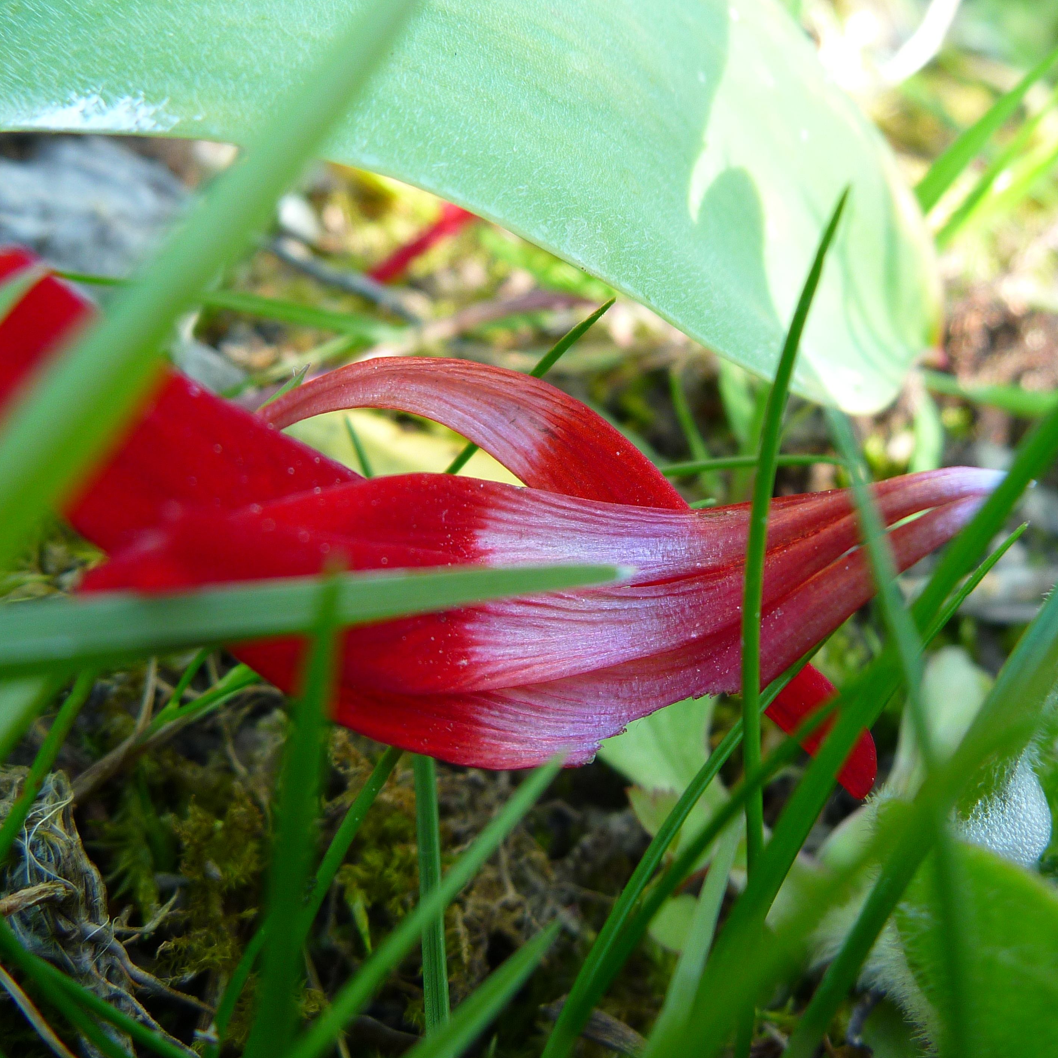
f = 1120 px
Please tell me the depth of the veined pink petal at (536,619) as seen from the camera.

62 mm

